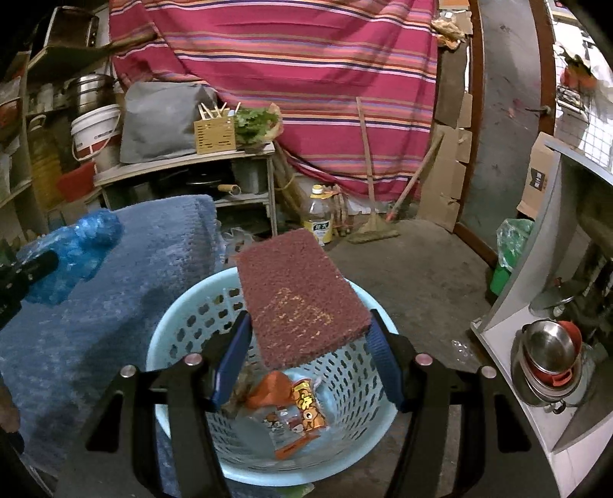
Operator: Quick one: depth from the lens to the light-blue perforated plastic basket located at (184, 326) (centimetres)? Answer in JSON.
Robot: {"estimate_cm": 23.1}
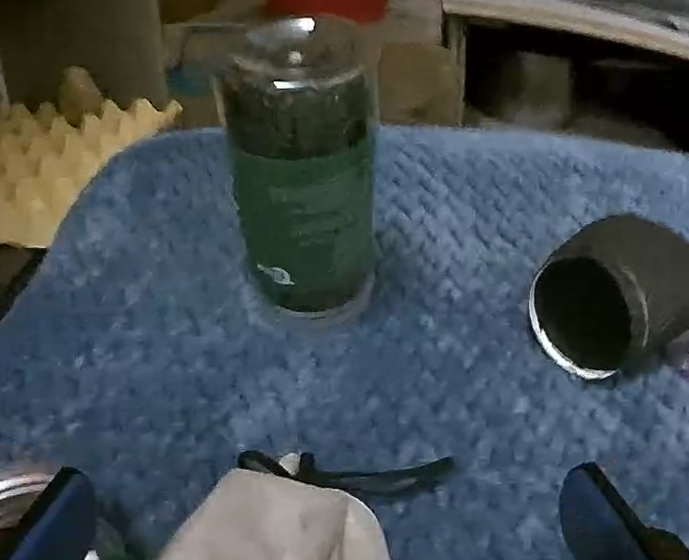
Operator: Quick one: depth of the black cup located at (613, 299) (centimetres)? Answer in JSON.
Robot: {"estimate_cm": 21.5}
